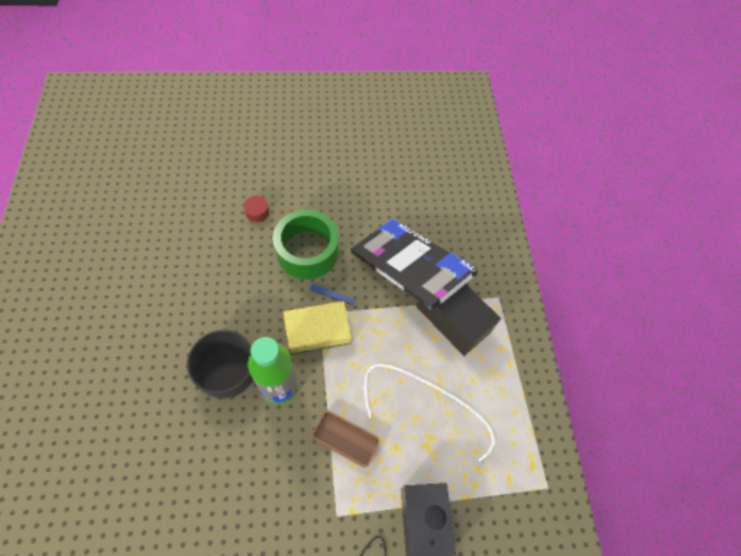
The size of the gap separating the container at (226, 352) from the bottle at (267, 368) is 0.7 cm.
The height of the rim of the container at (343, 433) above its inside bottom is 1.2 cm.
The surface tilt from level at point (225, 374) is 0 degrees.
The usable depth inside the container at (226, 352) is 4.6 cm.
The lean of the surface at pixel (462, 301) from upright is 90 degrees.
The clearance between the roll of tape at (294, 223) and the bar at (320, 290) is 0.9 cm.
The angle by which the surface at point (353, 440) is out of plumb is 90 degrees.
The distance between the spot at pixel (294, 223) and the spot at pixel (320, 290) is 11.4 cm.
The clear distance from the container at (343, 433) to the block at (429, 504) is 5.0 cm.
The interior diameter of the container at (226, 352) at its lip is 8.3 cm.
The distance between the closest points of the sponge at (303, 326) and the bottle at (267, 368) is 2.3 cm.
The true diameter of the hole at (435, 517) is 2.7 cm.
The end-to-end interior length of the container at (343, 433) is 8.0 cm.
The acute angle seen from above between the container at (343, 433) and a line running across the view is 27 degrees.
